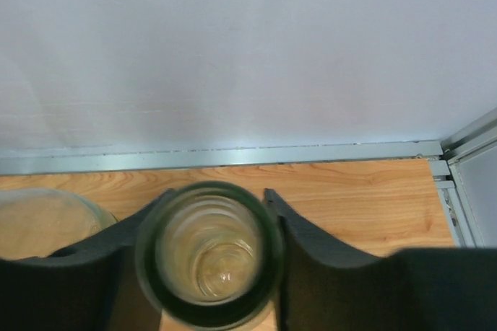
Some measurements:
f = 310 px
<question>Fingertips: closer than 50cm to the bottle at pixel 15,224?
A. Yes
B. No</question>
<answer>A</answer>
